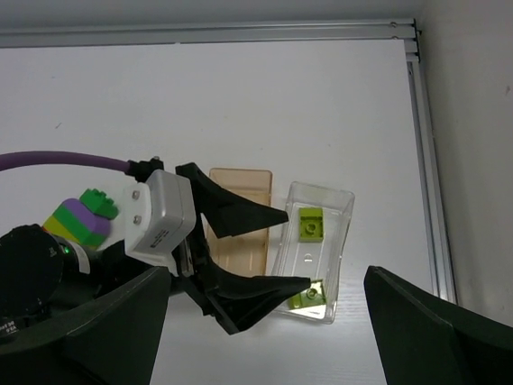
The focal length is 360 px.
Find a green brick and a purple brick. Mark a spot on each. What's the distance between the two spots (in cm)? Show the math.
Green brick: at (312, 230), depth: about 47.3 cm
Purple brick: at (97, 224), depth: about 46.6 cm
Gap in the image plane: about 28.4 cm
Depth gap = 47.3 - 46.6 = 0.7 cm
Distance = sqrt(gap in the image plane^2 + depth gap^2) = sqrt(28.4^2 + 0.7^2) = 28.4 cm
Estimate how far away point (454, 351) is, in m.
0.077
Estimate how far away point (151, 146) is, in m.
0.534
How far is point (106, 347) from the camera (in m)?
0.090
